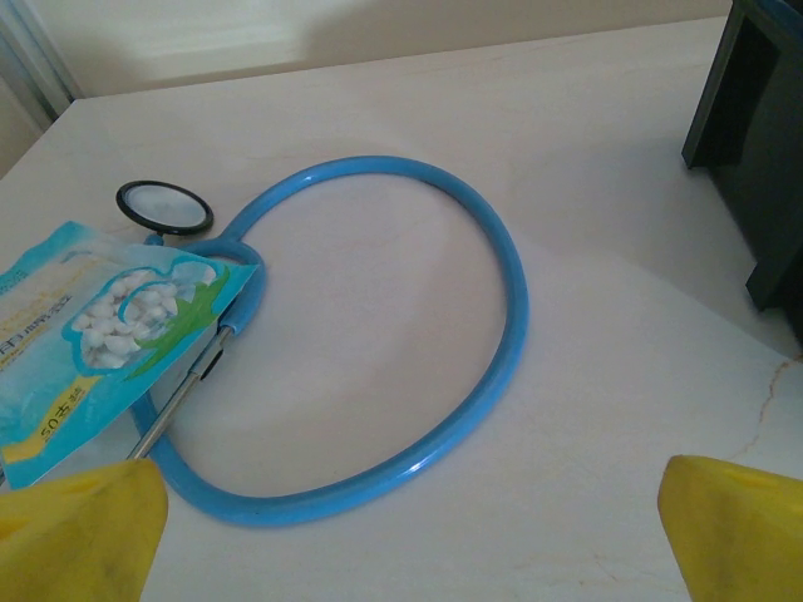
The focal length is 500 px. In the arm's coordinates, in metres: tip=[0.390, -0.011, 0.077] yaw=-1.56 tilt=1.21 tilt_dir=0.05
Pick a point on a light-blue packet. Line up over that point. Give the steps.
Light-blue packet: pixel (102, 312)
Going straight down, the gripper lands at: (433, 577)
Gap right in the picture ~ -0.116 m
Gap up in the picture ~ 0.081 m
Picture right, in the arm's axes = (cos(yaw), sin(yaw)) = (cos(-1.56), sin(-1.56)) = (0.011, -1.000)
Picture up, in the arm's axes = (-sin(yaw), cos(yaw)) = (1.000, 0.011)
Move = gap right * picture right + gap up * picture up = -0.116 * (0.011, -1.000) + 0.081 * (1.000, 0.011) = (0.080, 0.117) m
Goal = tip + move = (0.390, -0.011) + (0.080, 0.117) = (0.470, 0.106) m
Distance to move = sqrt(0.080**2 + 0.117**2) = 0.142 m
Lined up to begin with (within 0.02 m)? 0.142 >= 0.02, so no
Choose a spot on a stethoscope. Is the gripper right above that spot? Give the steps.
Stethoscope: pixel (166, 207)
Going straight down, the gripper lands at: (433, 577)
Gap right in the picture ~ -0.130 m
Gap up in the picture ~ 0.171 m
Picture right, in the arm's axes = (cos(yaw), sin(yaw)) = (cos(-1.56), sin(-1.56)) = (0.011, -1.000)
Picture up, in the arm's axes = (-sin(yaw), cos(yaw)) = (1.000, 0.011)
Move = gap right * picture right + gap up * picture up = -0.130 * (0.011, -1.000) + 0.171 * (1.000, 0.011) = (0.170, 0.132) m
Goal = tip + move = (0.390, -0.011) + (0.170, 0.132) = (0.560, 0.121) m
Distance to move = sqrt(0.170**2 + 0.132**2) = 0.215 m
Lined up (within 0.02 m)? 0.215 >= 0.02, so no
